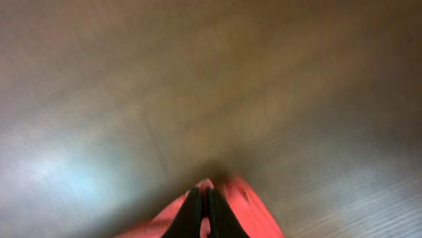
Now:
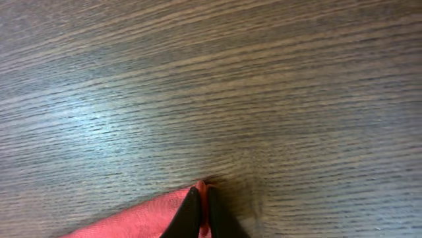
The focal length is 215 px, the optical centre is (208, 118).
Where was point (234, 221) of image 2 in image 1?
on the gripper
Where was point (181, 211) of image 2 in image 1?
on the gripper
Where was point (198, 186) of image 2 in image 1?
on the gripper
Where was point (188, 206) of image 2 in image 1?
on the gripper
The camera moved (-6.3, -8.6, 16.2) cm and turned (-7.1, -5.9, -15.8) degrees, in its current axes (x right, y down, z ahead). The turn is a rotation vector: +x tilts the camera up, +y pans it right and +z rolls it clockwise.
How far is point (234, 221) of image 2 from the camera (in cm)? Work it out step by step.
Match in image 1: it moves with the camera, so can't triangulate
Depth by eye ≈ 6.3 cm
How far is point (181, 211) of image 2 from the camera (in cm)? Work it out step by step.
Match in image 1: it moves with the camera, so can't triangulate
Depth by eye ≈ 6.9 cm
